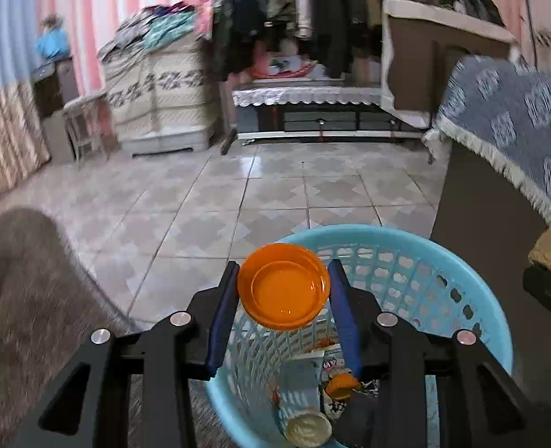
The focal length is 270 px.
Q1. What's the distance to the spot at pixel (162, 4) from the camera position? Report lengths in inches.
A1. 60.2

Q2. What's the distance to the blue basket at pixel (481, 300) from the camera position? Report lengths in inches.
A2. 7.4

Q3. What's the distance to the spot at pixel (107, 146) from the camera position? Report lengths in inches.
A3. 82.6

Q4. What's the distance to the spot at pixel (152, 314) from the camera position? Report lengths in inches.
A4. 31.1

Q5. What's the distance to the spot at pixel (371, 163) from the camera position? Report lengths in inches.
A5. 61.3

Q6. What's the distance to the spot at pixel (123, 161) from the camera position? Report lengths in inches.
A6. 72.9

